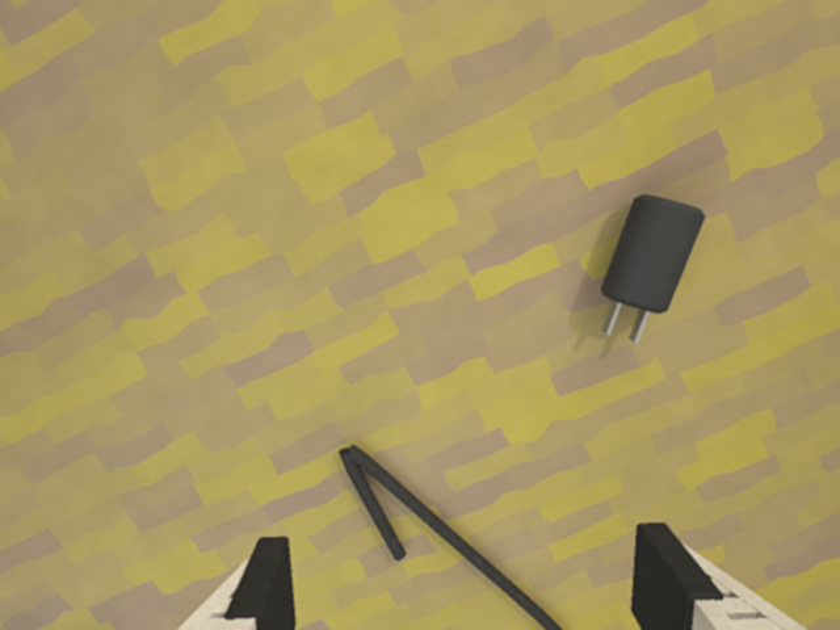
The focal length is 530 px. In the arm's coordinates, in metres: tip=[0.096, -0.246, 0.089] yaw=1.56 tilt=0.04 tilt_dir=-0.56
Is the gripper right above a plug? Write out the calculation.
Plug: at (650, 257)
Where the gripper would land: (437, 346)
Offset right in the picture ≈ 0.084 m
Offset up in the picture ≈ 0.041 m
Picture right, in the arm's axes = (cos(yaw), sin(yaw)) = (cos(1.56), sin(1.56)) = (0.011, 1.000)
Picture up, in the arm's axes = (-sin(yaw), cos(yaw)) = (-1.000, 0.011)
Move = offset right × picture right + offset up × picture up = 0.084 × (0.011, 1.000) + 0.041 × (-1.000, 0.011) = (-0.040, 0.084) m
New position = tip + move = (0.096, -0.246) + (-0.040, 0.084) = (0.056, -0.162) m
Distance to move = √((-0.040)² + 0.084²) = 0.093 m
Lined up (within 0.02 m)? 0.093 ≥ 0.02, so no
